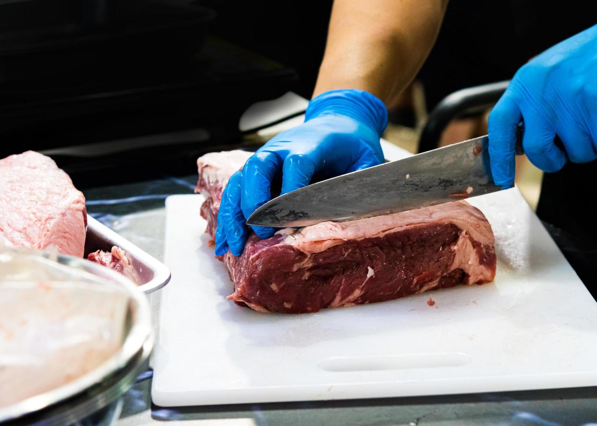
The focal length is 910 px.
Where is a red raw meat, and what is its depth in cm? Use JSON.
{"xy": [351, 254], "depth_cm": 66.2}
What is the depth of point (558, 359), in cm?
61.0
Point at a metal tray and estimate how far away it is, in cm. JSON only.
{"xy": [135, 255], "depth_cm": 62.7}
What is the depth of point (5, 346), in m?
0.453
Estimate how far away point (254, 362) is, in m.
0.610
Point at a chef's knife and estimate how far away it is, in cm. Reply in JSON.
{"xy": [387, 187], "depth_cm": 66.1}
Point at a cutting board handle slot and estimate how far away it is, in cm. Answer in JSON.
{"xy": [394, 361], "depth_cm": 61.6}
